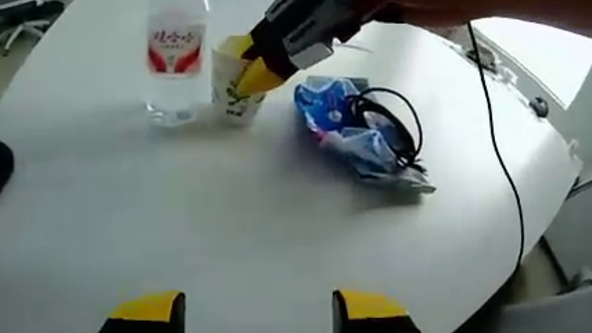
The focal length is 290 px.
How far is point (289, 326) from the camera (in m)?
0.173
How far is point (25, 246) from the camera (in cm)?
15.9
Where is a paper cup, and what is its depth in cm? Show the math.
Position in the image: (233, 108)
Edge pixels: (238, 38), (238, 124)
Size in pixels = 124 - 38 = 86 px
True size ≈ 8.9 cm
Depth = focal length * true size / size in pixels = 290 * 8.9 / 86 = 30.0 cm
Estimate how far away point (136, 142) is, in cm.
26.0
